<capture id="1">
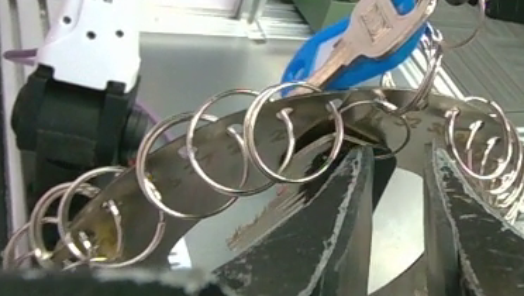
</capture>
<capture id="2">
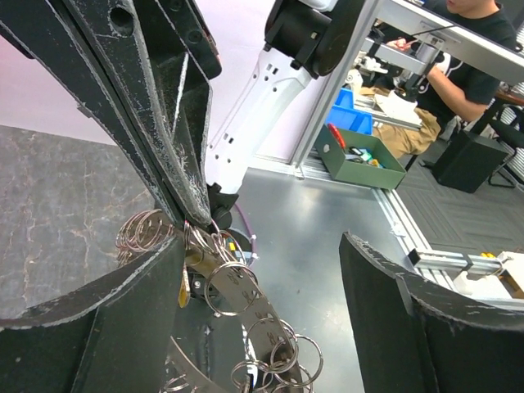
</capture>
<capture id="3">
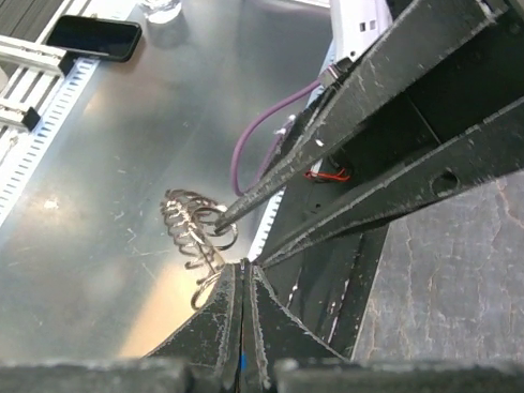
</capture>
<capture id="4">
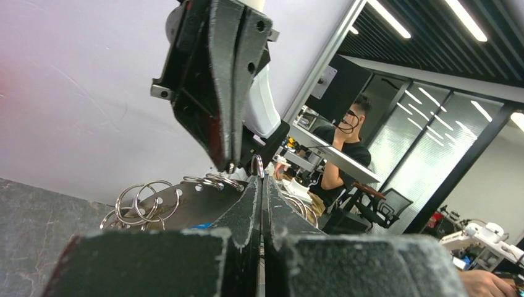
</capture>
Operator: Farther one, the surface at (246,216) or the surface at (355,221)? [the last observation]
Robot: surface at (355,221)
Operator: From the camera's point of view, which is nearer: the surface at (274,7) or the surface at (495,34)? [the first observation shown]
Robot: surface at (274,7)
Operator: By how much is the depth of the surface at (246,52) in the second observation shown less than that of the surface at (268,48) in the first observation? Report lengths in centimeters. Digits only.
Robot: 15.0
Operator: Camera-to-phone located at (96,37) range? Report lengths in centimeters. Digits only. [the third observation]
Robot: 74.3
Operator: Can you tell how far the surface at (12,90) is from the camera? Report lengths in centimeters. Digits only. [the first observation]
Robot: 65.9
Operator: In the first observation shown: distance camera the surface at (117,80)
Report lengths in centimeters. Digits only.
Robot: 46.4
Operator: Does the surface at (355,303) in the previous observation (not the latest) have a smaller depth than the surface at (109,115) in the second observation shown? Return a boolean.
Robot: False
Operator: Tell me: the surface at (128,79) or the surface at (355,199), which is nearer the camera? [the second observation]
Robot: surface at (128,79)
